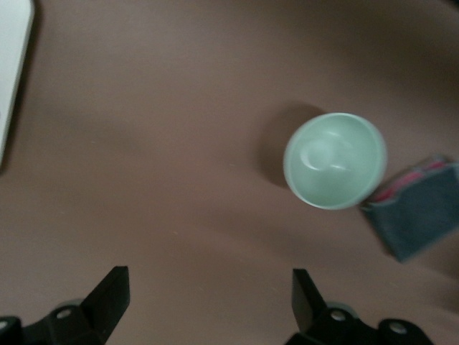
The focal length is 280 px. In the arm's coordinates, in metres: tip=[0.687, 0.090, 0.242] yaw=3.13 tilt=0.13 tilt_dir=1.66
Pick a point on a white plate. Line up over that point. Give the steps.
White plate: pixel (16, 12)
Where the gripper would land: (219, 175)
Gap right in the picture: about -0.238 m
Gap up in the picture: about 0.207 m
Picture right, in the arm's axes = (cos(yaw), sin(yaw)) = (cos(3.13), sin(3.13)) = (-1.000, 0.012)
Picture up, in the arm's axes = (-sin(yaw), cos(yaw)) = (-0.012, -1.000)
Move = gap right * picture right + gap up * picture up = -0.238 * (-1.000, 0.012) + 0.207 * (-0.012, -1.000) = (0.236, -0.210) m
Target = tip + move = (0.687, 0.090) + (0.236, -0.210) = (0.923, -0.120) m
Length of the move = sqrt(0.236^2 + (-0.210)^2) = 0.316 m
Lined up to begin with (within 0.02 m)? 0.316 >= 0.02, so no
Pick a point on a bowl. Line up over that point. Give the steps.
Bowl: pixel (335, 159)
Where the gripper would land: (219, 175)
Gap right in the picture: about 0.157 m
Gap up in the picture: about 0.023 m
Picture right, in the arm's axes = (cos(yaw), sin(yaw)) = (cos(3.13), sin(3.13)) = (-1.000, 0.012)
Picture up, in the arm's axes = (-sin(yaw), cos(yaw)) = (-0.012, -1.000)
Move = gap right * picture right + gap up * picture up = 0.157 * (-1.000, 0.012) + 0.023 * (-0.012, -1.000) = (-0.157, -0.021) m
Target = tip + move = (0.687, 0.090) + (-0.157, -0.021) = (0.530, 0.069) m
Length of the move = sqrt((-0.157)^2 + (-0.021)^2) = 0.158 m
Lined up to begin with (within 0.02 m)? 0.158 >= 0.02, so no
